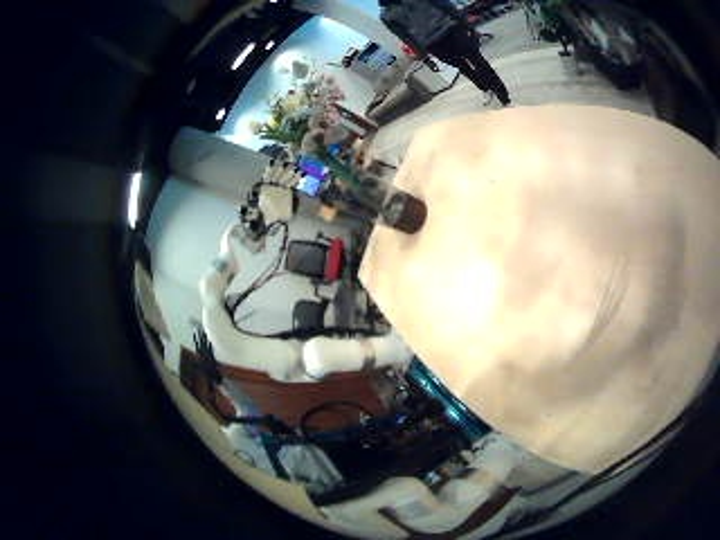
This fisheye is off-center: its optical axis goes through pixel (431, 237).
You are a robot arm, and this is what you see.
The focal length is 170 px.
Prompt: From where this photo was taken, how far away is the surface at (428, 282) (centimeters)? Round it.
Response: ~45 cm

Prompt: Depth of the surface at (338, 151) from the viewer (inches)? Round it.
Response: ~56 in

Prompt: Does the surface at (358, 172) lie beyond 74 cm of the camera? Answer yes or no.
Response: no

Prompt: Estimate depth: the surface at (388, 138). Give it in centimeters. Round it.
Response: ~295 cm

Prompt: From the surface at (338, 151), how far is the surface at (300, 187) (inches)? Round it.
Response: ~26 in

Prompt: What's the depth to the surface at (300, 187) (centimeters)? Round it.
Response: ~157 cm

